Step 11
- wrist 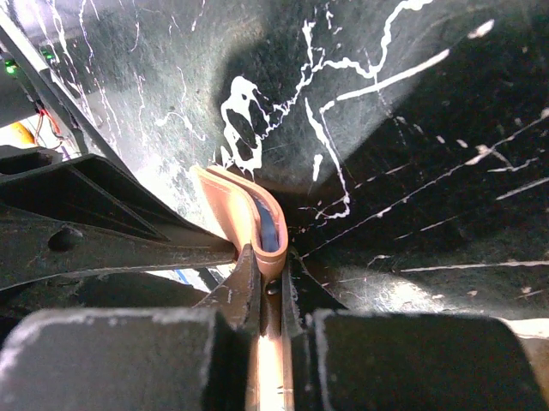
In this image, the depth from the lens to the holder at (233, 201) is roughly 141 millimeters.
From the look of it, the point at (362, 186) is 94 millimeters from the camera.
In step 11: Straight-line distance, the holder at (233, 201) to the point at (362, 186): 63 millimeters.
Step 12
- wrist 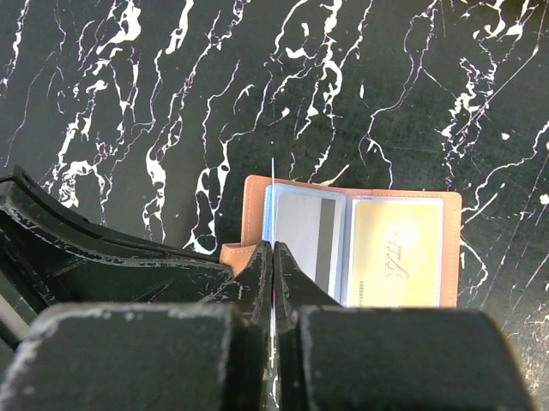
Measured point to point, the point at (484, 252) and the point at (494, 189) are 43 millimeters apart.
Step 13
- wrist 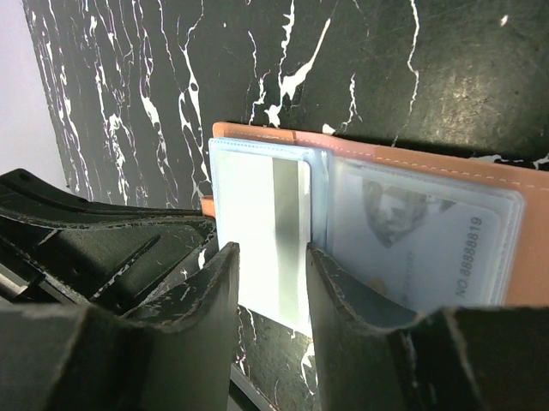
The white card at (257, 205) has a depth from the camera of 162 millimeters.
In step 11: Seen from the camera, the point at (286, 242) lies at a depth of 110 millimeters.
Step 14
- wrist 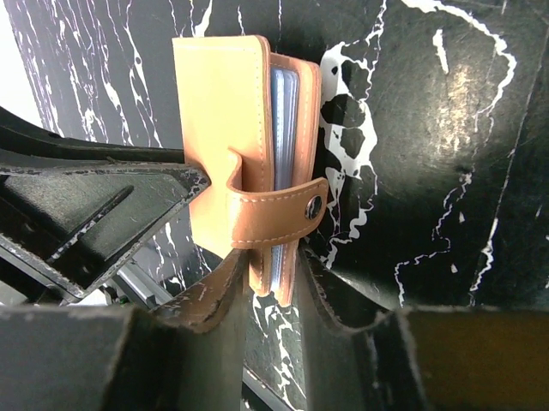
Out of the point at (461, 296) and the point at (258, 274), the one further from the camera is the point at (258, 274).
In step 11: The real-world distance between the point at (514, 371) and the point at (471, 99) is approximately 49 millimeters.
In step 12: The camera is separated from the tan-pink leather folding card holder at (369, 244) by 228 millimeters.
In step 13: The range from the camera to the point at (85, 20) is 279 millimeters.
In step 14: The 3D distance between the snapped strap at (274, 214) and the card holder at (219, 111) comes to 48 millimeters.
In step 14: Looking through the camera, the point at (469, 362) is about 31 millimeters away.
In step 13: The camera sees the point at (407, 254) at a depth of 116 millimeters.
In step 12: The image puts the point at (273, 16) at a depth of 270 millimeters.
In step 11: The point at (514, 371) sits 31 millimeters from the camera.
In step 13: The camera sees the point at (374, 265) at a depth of 128 millimeters.
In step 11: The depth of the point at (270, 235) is 117 millimeters.
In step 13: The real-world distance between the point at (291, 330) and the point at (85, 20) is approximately 297 millimeters.
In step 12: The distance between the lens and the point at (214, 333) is 33 millimeters.
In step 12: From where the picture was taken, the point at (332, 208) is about 224 millimeters away.
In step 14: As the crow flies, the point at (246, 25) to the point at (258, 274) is 101 millimeters.
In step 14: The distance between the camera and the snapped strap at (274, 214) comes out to 113 millimeters.
